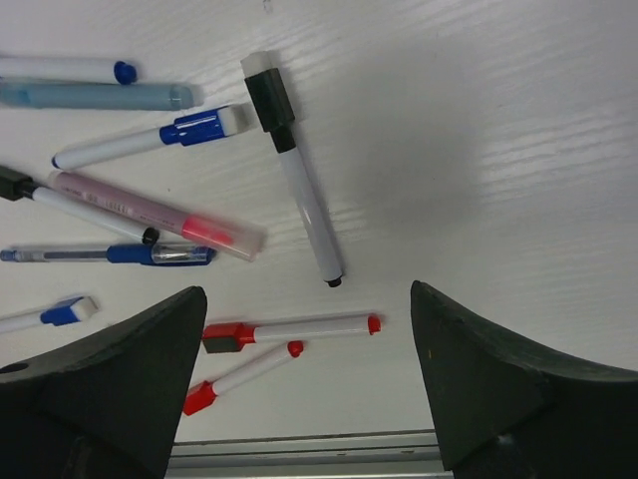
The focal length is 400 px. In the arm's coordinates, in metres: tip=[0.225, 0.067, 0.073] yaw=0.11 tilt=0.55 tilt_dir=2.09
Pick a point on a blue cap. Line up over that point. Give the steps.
Blue cap: at (195, 129)
Going straight down, the gripper lands at: (334, 245)
Offset right in the image ~ -0.059 m
Offset up in the image ~ 0.056 m
Image right, in the arm's axes = (cos(yaw), sin(yaw)) = (cos(0.11), sin(0.11)) = (0.994, 0.110)
Image up, in the arm's axes = (-sin(yaw), cos(yaw)) = (-0.110, 0.994)
Move = offset right * image right + offset up * image up = -0.059 * (0.994, 0.110) + 0.056 * (-0.110, 0.994) = (-0.065, 0.049) m
New position = tip + move = (0.225, 0.067) + (-0.065, 0.049) = (0.160, 0.116) m
Length of the move = sqrt((-0.065)**2 + 0.049**2) = 0.081 m
Lined up already (within 0.02 m)? 0.081 >= 0.02, so no
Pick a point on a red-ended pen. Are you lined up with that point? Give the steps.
Red-ended pen: at (202, 394)
Going straight down, the gripper lands at: (334, 245)
Offset right in the image ~ -0.087 m
Offset up in the image ~ -0.110 m
Image right, in the arm's axes = (cos(yaw), sin(yaw)) = (cos(0.11), sin(0.11)) = (0.994, 0.110)
Image up, in the arm's axes = (-sin(yaw), cos(yaw)) = (-0.110, 0.994)
Move = offset right * image right + offset up * image up = -0.087 * (0.994, 0.110) + (-0.110) * (-0.110, 0.994) = (-0.074, -0.119) m
New position = tip + move = (0.225, 0.067) + (-0.074, -0.119) = (0.151, -0.052) m
Length of the move = sqrt((-0.074)**2 + (-0.119)**2) = 0.140 m
Lined up (within 0.02 m)? 0.140 >= 0.02, so no
